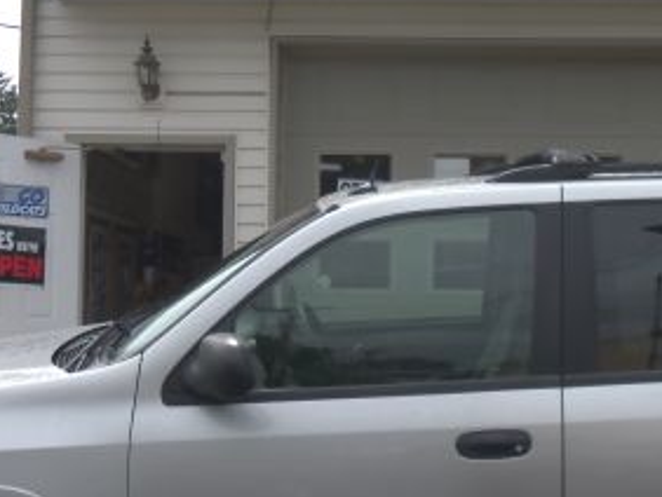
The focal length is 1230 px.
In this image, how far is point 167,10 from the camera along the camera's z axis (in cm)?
928

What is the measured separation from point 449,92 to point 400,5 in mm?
794

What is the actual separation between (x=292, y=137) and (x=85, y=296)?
2.03 metres

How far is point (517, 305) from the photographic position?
3.80 m

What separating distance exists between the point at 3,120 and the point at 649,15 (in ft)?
248

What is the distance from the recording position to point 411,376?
12.3ft

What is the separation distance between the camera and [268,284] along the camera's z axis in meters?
3.83

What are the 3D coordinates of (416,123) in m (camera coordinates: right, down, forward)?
(0.67, -0.97, 9.49)

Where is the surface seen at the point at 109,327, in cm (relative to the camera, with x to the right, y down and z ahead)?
(-82, 29, 463)

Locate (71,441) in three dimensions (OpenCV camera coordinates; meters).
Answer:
(-0.76, 0.57, 3.68)

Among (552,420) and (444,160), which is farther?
(444,160)

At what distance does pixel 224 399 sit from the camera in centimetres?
365

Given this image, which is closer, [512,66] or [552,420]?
[552,420]

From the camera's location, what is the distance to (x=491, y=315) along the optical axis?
3804mm

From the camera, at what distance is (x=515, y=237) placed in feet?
12.7

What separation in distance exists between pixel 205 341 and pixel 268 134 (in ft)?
18.6

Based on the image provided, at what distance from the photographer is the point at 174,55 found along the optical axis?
928cm

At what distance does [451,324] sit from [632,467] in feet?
2.32

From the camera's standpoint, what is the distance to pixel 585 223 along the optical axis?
3872 mm

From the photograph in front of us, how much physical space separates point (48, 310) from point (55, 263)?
14.0 inches

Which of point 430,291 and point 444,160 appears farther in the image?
point 444,160
